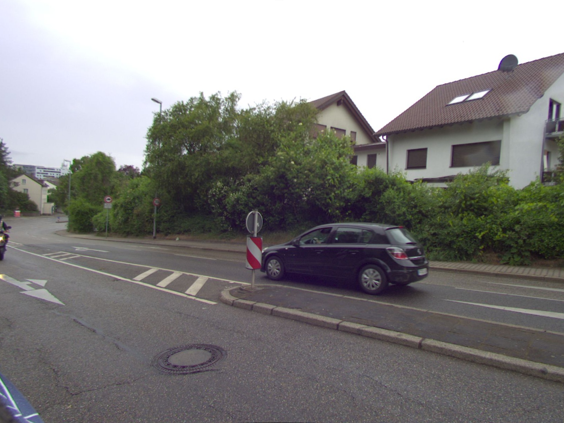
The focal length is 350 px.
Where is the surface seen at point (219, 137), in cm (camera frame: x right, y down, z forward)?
(-400, -459, 2238)

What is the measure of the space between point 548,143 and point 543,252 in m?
13.5

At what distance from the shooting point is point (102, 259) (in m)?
13.2

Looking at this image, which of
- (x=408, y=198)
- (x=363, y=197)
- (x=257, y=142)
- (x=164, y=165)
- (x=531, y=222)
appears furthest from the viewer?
(x=164, y=165)

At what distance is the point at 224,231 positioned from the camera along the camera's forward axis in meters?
22.0

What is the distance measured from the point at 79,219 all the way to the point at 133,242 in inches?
893

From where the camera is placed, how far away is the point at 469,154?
21251 millimetres

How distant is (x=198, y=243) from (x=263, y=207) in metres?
6.18

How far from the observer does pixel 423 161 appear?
23986mm

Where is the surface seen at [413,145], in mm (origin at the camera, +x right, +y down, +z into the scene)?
(9103, -4467, 24381)

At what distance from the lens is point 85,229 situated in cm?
4390

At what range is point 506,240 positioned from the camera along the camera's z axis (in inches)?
462

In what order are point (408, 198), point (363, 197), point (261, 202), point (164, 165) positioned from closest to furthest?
1. point (408, 198)
2. point (363, 197)
3. point (261, 202)
4. point (164, 165)

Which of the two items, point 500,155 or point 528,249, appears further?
point 500,155

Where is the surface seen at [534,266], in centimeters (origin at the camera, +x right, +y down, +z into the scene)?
(791, 168, 1104)

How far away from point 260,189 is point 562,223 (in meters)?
12.5

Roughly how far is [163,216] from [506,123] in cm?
2261

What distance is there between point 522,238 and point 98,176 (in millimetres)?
48524

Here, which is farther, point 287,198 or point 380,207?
point 287,198

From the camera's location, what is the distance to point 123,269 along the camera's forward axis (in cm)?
1037

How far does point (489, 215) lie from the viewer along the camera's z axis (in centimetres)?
1254

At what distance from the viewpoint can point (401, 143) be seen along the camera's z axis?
25.3 metres

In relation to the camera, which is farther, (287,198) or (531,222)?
(287,198)
